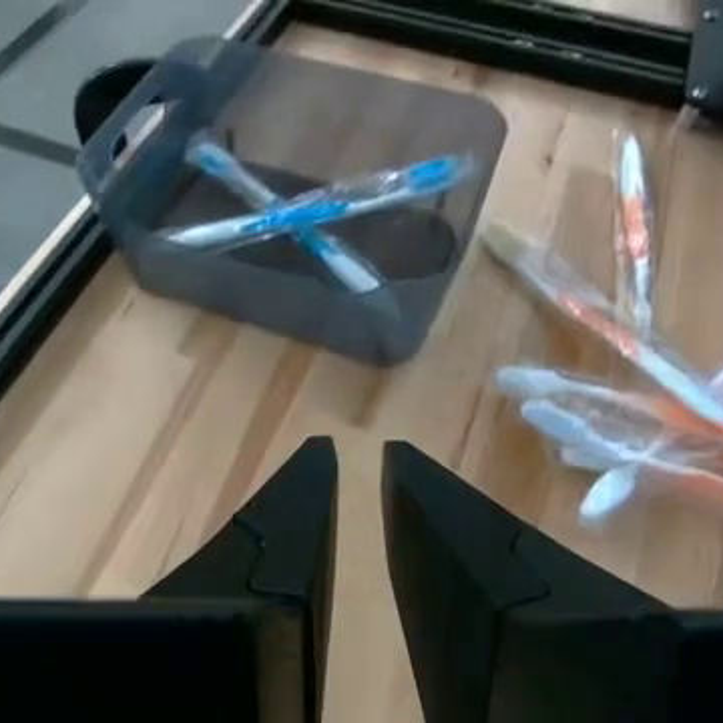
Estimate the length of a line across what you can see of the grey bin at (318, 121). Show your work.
Real span ~ 15.5 cm
Opposite edges: (235, 319), (319, 63)
Span in pixels = sqrt((319 - 235)**2 + (319 - 63)**2) = 269 px
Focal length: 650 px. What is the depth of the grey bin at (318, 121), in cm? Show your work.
Depth = focal length * real span / span in pixels = 650 * 15.5 / 269 = 37.5 cm
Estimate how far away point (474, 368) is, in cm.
34.8
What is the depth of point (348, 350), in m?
0.345
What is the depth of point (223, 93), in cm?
41.0
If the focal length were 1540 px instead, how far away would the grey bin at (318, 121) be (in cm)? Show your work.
Depth = focal length * real span / span in pixels = 1540 * 15.5 / 269 = 88.7 cm
